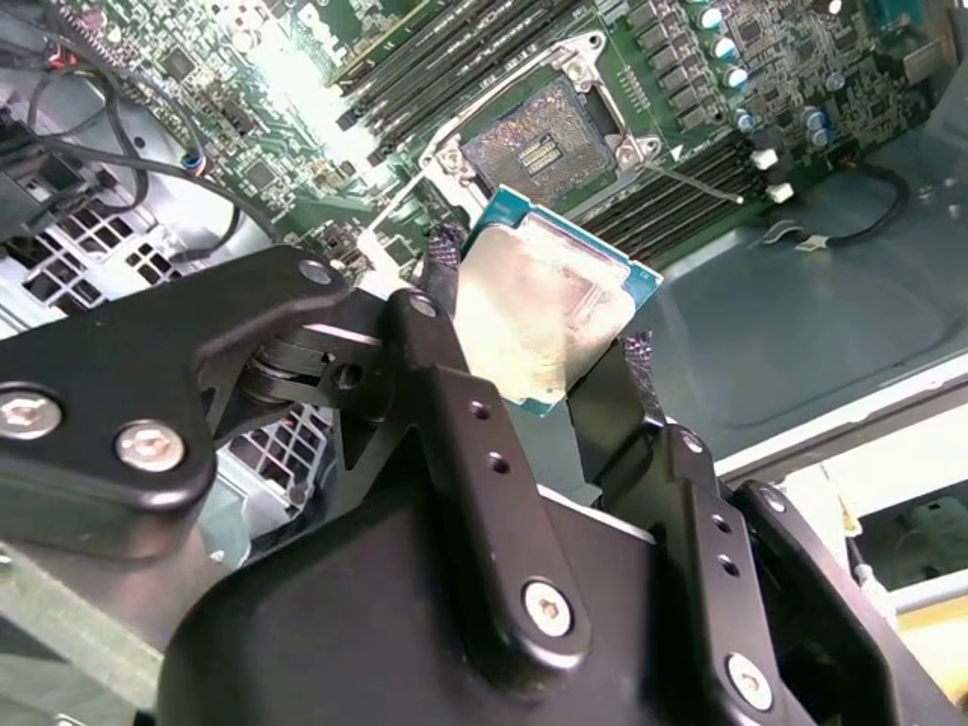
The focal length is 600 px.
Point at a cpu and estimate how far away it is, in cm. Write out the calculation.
Pixel: (549, 303)
Opposite edges: (461, 263), (603, 349)
Apparent size = sqrt((603 - 461)**2 + (349 - 263)**2) = 166 px
Real size ~ 4.1 cm
Distance from the camera = focal length * real size / apparent size = 600 * 4.1 / 166 = 14.8 cm
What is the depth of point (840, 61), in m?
0.27
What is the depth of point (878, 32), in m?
0.26
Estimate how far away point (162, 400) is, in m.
0.07
